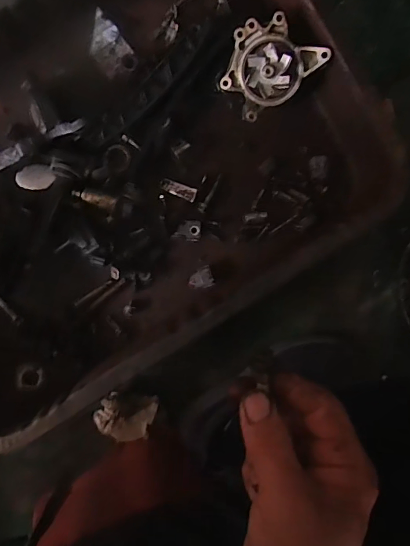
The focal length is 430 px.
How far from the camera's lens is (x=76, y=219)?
0.571 metres

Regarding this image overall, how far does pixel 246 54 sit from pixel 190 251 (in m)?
0.252

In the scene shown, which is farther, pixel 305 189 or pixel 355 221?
pixel 305 189

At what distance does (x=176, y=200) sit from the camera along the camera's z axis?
584 mm

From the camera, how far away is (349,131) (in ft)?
1.821

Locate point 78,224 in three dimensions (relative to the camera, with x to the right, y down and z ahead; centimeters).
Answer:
(-17.0, -6.5, 57.2)

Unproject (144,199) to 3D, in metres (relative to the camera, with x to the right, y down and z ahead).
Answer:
(-0.082, -0.099, 0.573)

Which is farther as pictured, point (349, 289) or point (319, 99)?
point (349, 289)

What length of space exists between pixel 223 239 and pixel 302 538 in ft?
1.394

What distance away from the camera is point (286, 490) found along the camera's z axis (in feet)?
0.683

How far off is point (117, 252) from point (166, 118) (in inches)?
7.42

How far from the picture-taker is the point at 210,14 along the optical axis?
1.651ft

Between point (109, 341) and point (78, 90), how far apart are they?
335 millimetres

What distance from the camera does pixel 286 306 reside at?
58.6cm

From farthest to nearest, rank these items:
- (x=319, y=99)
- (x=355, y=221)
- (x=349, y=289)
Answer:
1. (x=349, y=289)
2. (x=319, y=99)
3. (x=355, y=221)

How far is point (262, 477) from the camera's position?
8.41 inches

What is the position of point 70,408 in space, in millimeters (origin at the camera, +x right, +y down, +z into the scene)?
(-159, 160, 502)

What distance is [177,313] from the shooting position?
57.3 centimetres

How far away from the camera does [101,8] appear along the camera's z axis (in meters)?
0.546

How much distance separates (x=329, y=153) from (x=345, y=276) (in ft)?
0.559

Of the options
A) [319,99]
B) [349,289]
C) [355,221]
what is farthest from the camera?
[349,289]

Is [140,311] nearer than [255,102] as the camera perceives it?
No

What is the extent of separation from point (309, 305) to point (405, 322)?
0.458 feet
